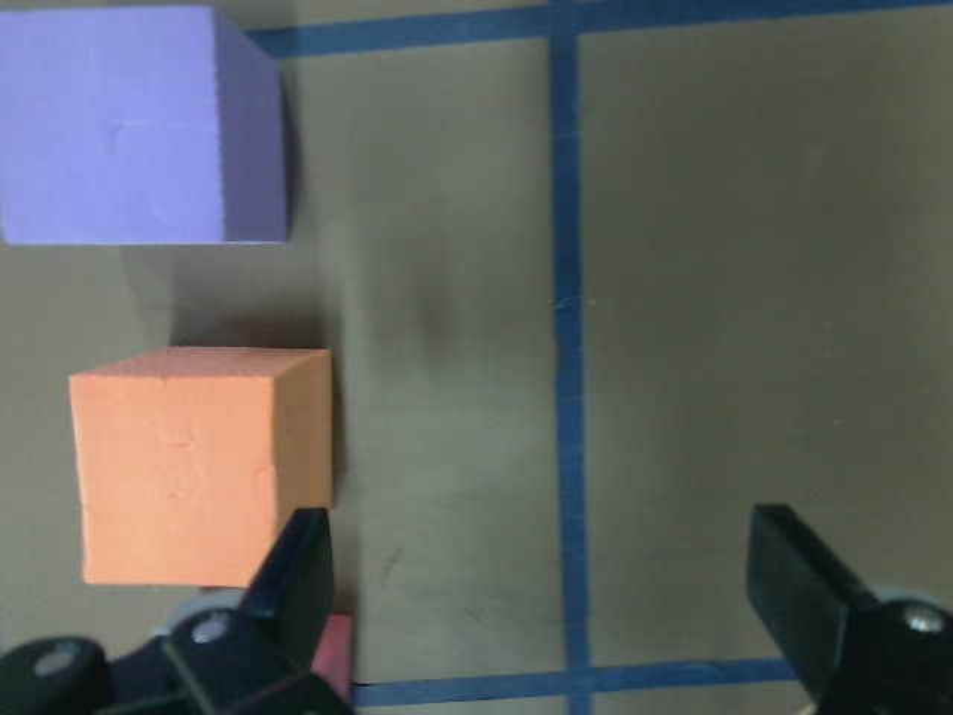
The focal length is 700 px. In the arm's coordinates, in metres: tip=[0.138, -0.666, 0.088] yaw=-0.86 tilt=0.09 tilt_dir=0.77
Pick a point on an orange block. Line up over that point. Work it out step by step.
Orange block: at (203, 443)
Spot straight below the gripper: (528, 431)
Gap right in the image ≈ -0.092 m
Gap up in the image ≈ 0.012 m
Image right, in the arm's axes = (cos(yaw), sin(yaw)) = (cos(-0.86), sin(-0.86)) = (0.652, -0.758)
Image up, in the arm's axes = (-sin(yaw), cos(yaw)) = (0.758, 0.652)
Move = gap right * image right + gap up * image up = -0.092 * (0.652, -0.758) + 0.012 * (0.758, 0.652) = (-0.051, 0.078) m
Goal = tip + move = (0.138, -0.666) + (-0.051, 0.078) = (0.087, -0.588) m
Distance to move = sqrt((-0.051)^2 + 0.078^2) = 0.093 m
Already lined up (within 0.02 m)? 0.093 >= 0.02, so no
